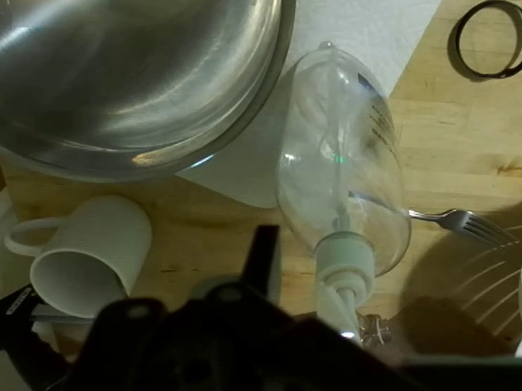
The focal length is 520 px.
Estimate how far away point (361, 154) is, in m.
0.308
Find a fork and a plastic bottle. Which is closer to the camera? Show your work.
Fork: at (460, 221), depth ~ 51.2 cm
Plastic bottle: at (338, 163), depth ~ 29.5 cm
Comparison: 29.5 < 51.2
Closer to the camera: plastic bottle
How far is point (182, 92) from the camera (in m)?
0.391
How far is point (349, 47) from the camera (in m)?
0.419
